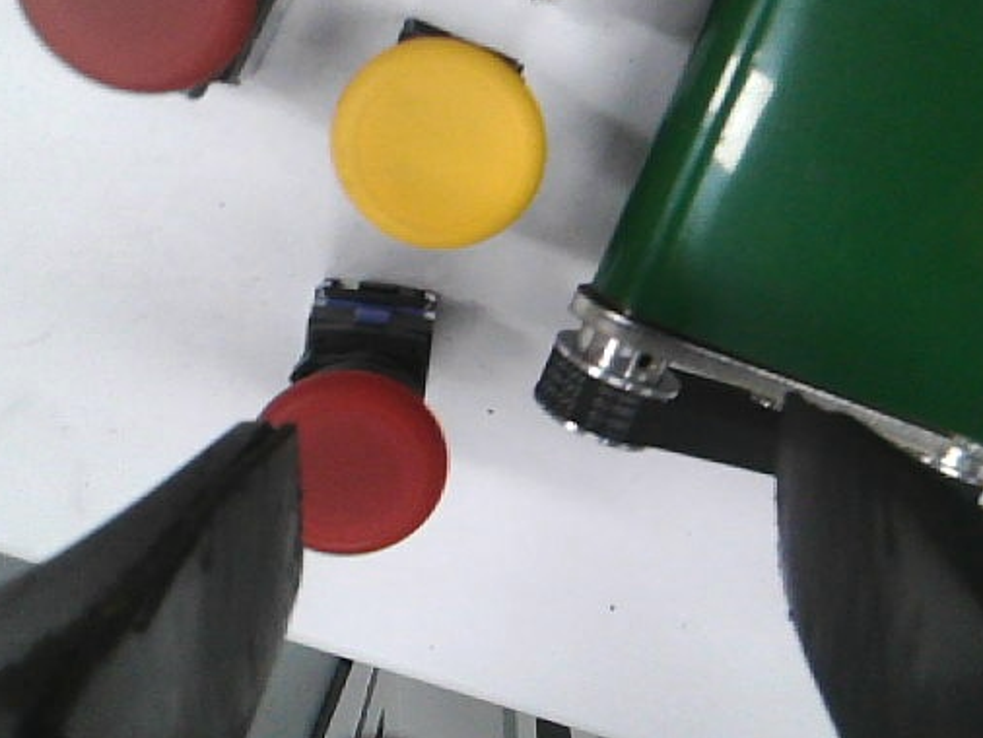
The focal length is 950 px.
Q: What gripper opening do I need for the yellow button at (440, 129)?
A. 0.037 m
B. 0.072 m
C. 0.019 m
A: A
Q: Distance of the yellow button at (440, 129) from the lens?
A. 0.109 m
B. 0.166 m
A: B
